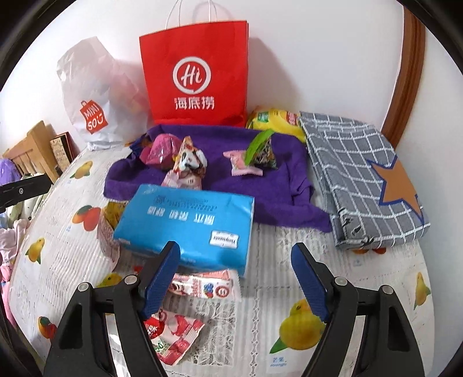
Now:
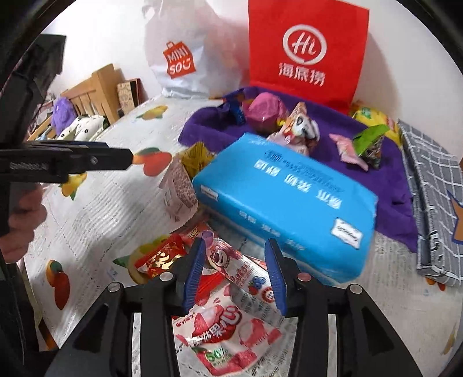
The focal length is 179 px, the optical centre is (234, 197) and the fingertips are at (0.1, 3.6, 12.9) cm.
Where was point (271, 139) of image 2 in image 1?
[167, 177]
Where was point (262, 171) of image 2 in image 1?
[153, 214]
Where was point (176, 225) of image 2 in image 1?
[113, 265]
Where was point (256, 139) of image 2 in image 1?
[147, 188]
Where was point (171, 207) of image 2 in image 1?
[106, 253]
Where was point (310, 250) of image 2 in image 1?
[198, 260]
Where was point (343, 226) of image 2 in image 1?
[218, 235]
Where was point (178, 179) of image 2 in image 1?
[105, 231]
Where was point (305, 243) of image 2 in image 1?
[192, 256]
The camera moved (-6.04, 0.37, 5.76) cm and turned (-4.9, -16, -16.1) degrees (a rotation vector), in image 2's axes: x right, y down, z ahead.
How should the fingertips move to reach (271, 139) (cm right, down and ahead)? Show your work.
Same point in image 1: (167, 177)
Lens distortion: too large to triangulate
Depth by eye: about 22.1 cm
Right of the camera: about 4.8 cm
Down from the camera: about -7.5 cm
From the fingertips = (right, down, depth) - fingertips = (4.8, -7.5, 22.1) - (0.1, 3.6, 12.9) = (4.7, -11.1, 9.2) cm
If I closed now, would that point be between the fingertips? no
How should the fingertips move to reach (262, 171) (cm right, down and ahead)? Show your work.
Same point in image 1: (153, 214)
Lens distortion: too large to triangulate
Depth by eye: about 14.3 cm
Right of the camera = (x - centre x) * depth / focal length = (262 - 234) * 14.3 / 179 = 2.2 cm
Down from the camera = (y - centre y) * depth / focal length = (171 - 197) * 14.3 / 179 = -2.1 cm
From the fingertips = (right, down, depth) - fingertips = (2.2, -2.1, 14.3) - (0.1, 3.6, 12.9) = (2.1, -5.7, 1.4) cm
If I closed now, would that point be between the fingertips? no
